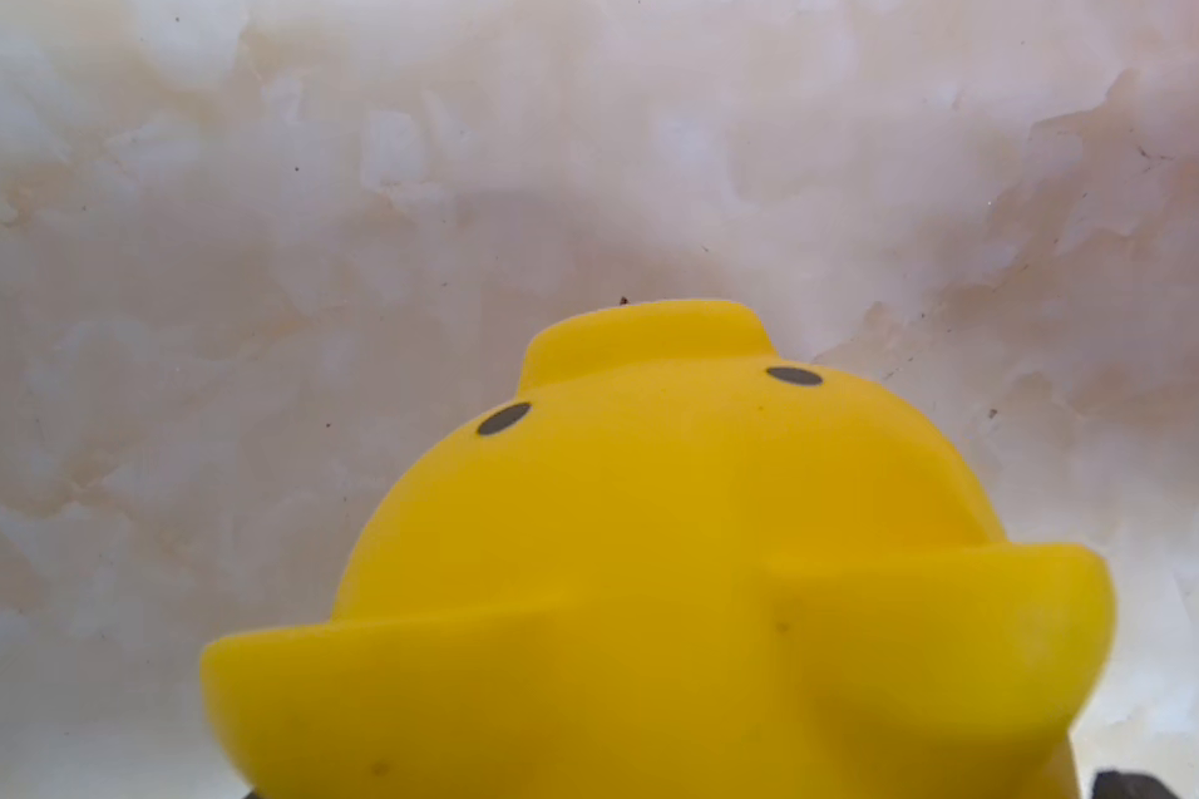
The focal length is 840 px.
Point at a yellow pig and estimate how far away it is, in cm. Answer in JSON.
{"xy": [660, 733], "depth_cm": 7.4}
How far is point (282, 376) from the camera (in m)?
0.176
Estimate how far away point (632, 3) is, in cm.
19.1
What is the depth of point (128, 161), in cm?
17.9
